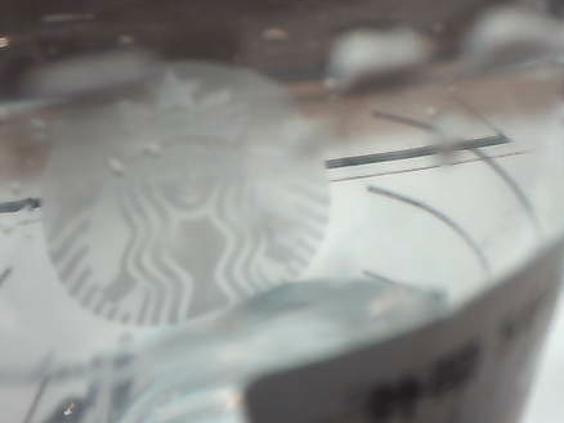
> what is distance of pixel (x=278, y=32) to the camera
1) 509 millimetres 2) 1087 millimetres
1)
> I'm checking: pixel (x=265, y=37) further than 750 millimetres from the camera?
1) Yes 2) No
2)
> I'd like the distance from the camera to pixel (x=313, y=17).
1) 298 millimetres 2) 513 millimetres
2)
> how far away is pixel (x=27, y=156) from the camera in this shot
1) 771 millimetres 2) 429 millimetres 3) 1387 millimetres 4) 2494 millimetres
2)
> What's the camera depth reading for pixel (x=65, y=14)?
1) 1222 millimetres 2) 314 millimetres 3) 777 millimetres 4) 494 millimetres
4)
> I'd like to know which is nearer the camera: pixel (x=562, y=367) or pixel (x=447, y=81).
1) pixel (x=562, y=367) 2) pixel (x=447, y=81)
1)
